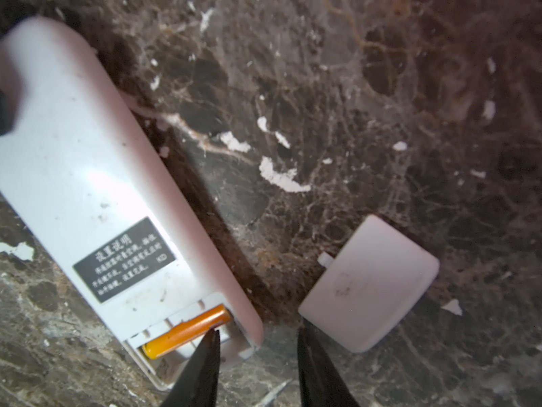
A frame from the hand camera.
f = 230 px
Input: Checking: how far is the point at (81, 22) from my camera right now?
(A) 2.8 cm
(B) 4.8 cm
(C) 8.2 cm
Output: C
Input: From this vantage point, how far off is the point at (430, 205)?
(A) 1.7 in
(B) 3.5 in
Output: B
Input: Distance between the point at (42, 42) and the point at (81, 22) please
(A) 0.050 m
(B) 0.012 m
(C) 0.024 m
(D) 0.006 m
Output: C
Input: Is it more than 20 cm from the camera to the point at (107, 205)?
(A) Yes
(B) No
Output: B
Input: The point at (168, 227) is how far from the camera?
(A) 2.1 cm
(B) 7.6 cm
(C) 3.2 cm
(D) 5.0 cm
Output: B
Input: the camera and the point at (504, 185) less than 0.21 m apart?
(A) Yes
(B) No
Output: A
